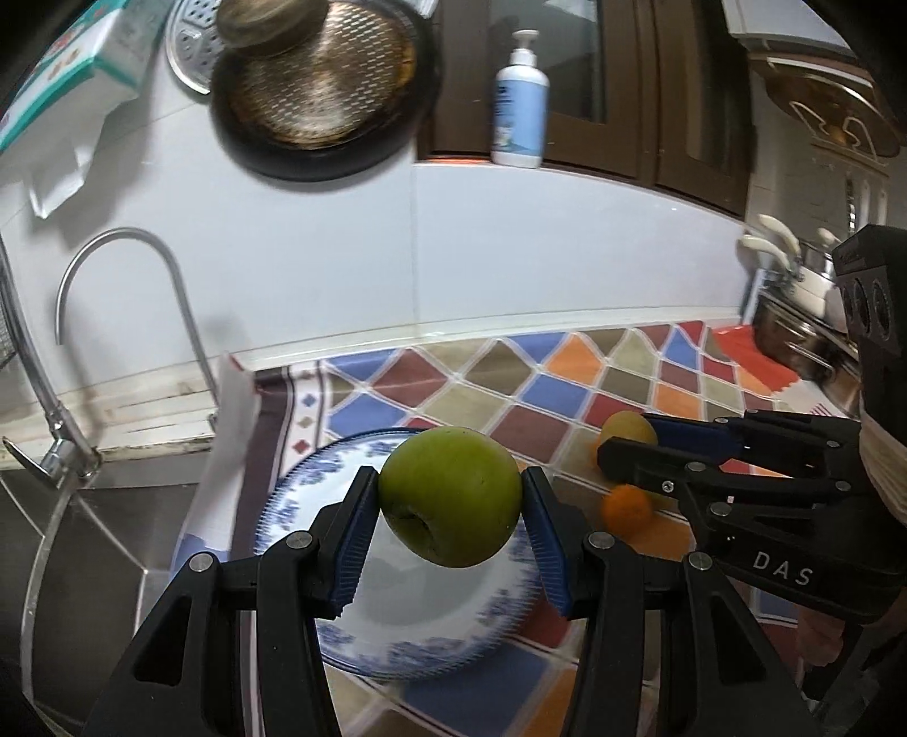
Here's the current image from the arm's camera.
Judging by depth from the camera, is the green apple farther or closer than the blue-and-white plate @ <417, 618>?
closer
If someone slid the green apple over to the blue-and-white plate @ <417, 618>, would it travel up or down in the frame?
down
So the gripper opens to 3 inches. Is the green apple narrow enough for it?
yes
